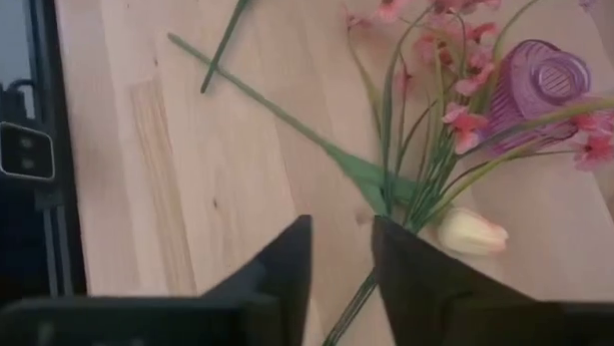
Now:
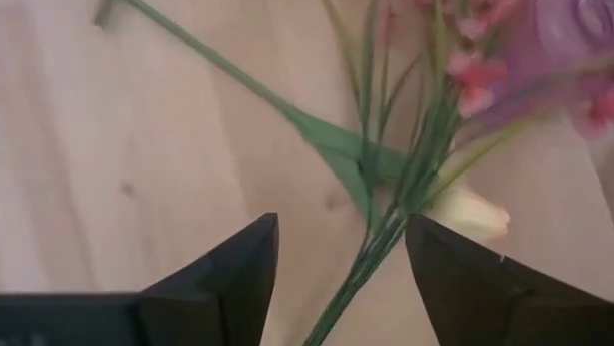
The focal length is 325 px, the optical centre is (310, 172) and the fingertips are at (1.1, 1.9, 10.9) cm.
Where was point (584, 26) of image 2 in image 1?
[544, 90]
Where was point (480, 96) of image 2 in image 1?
[470, 138]
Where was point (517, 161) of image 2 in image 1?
[520, 187]
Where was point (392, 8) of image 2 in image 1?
[407, 71]
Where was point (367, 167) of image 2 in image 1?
[387, 191]
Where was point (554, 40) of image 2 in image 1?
[524, 99]
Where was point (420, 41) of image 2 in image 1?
[431, 95]
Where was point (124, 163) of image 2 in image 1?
[214, 185]
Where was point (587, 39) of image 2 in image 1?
[547, 99]
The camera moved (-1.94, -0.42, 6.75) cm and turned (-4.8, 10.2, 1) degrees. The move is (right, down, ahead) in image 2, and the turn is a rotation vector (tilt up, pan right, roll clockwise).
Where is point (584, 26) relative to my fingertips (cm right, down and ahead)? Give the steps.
In image 1: (544, 90)
Lens distortion: small
Corrected for the turn = (544, 90) rotated by (4.8, -10.2, -1) degrees = (468, 67)
Disparity in x = 468 - 584 = -116 px
Pixels from centre = 468 - 310 = 158 px
Depth = (focal length * move right - pixels from centre * move ahead) / disparity = (325 * (-1.94) - 158 * 6.75) / (-116) = (-630.5 - 1066.5) / (-116) = -1697 / (-116) = 14.6 cm
Right of the camera: about 12.5 cm
Down from the camera: about -6.7 cm
From the fingertips = (right, down, depth) - fingertips = (12.5, -6.7, 14.6) - (1.1, 1.9, 10.9) = (11.4, -8.6, 3.7) cm
Between the fingers? no
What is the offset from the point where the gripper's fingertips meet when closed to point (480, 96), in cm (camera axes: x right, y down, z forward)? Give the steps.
In image 1: (470, 138)
Lens distortion: small
Corrected for the turn = (470, 138) rotated by (4.8, -10.2, -1) degrees = (404, 111)
Disparity in x = 404 - 480 = -76 px
Pixels from centre = 404 - 310 = 94 px
Depth = (focal length * move right - pixels from centre * move ahead) / disparity = (325 * (-1.94) - 94 * 6.75) / (-76) = (-630.5 - 634.5) / (-76) = -1265 / (-76) = 16.6 cm
Right of the camera = (x - centre x) * depth / focal length = (480 - 310) * 16.6 / 325 = 8.7 cm
Down from the camera = (y - centre y) * depth / focal length = (96 - 172) * 16.6 / 325 = -3.9 cm
From the fingertips = (right, down, depth) - fingertips = (8.7, -3.9, 16.6) - (1.1, 1.9, 10.9) = (7.6, -5.8, 5.7) cm
Between the fingers? no
